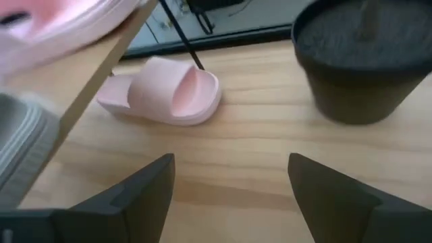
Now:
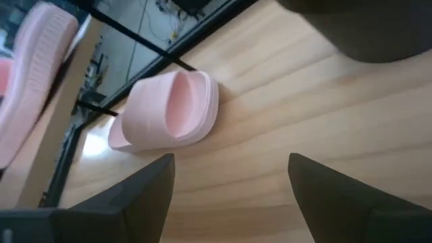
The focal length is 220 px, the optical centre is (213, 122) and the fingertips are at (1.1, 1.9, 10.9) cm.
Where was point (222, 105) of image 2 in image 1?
[219, 106]
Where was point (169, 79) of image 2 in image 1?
[185, 68]
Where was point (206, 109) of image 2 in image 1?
[209, 104]
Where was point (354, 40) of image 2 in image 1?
[329, 102]
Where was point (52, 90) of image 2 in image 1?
[106, 36]
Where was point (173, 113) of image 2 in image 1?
[177, 96]
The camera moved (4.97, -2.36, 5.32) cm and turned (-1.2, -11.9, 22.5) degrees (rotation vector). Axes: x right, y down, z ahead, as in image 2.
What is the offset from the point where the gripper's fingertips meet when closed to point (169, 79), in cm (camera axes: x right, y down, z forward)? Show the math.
Match in image 1: (185, 68)
Lens distortion: small
Without the rotation = (185, 68) rotated by (1.2, 11.9, -22.5) degrees = (210, 70)
Shift in x = 210 - 169 = 41 px
Pixels from centre = 210 - 213 = -3 px
Depth = (focal length * move right - pixels from centre * move ahead) / shift = (220 * 4.97 - (-3) * 5.32) / 41 = (1093.4 - (-15.96)) / 41 = 1109.36 / 41 = 27.1 cm
Right of the camera = (x - centre x) * depth / focal length = (169 - 213) * 27.1 / 220 = -5.4 cm
Down from the camera = (y - centre y) * depth / focal length = (79 - 122) * 27.1 / 220 = -5.3 cm
From the fingertips = (right, down, depth) - fingertips = (-5.4, -5.3, 27.1) - (1.1, 1.9, 10.9) = (-6.5, -7.2, 16.2) cm
Between the fingers? no
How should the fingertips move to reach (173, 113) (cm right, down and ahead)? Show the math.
Match in image 1: (177, 96)
Lens distortion: small
Without the rotation = (177, 96) rotated by (1.2, 11.9, -22.5) degrees = (214, 99)
Shift in x = 214 - 173 = 41 px
Pixels from centre = 214 - 213 = 1 px
Depth = (focal length * move right - pixels from centre * move ahead) / shift = (220 * 4.97 - 1 * 5.32) / 41 = (1093.4 - 5.32) / 41 = 1088.08 / 41 = 26.5 cm
Right of the camera = (x - centre x) * depth / focal length = (173 - 213) * 26.5 / 220 = -4.8 cm
Down from the camera = (y - centre y) * depth / focal length = (113 - 122) * 26.5 / 220 = -1.1 cm
From the fingertips = (right, down, depth) - fingertips = (-4.8, -1.1, 26.5) - (1.1, 1.9, 10.9) = (-5.9, -3.0, 15.6) cm
Between the fingers? no
